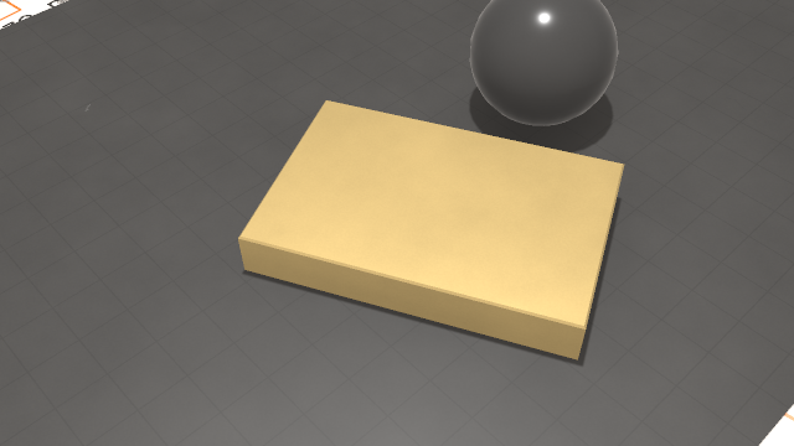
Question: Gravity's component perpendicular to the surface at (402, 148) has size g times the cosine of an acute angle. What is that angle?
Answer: About 0°

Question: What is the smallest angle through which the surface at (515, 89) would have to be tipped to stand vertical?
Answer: About 1°

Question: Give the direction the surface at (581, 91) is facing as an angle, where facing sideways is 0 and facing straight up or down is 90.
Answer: About 1°

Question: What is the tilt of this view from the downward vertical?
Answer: About 43°

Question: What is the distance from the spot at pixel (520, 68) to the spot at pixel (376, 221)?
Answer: About 9.3 cm

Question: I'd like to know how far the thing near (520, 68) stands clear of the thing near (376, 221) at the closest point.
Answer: About 1.7 cm

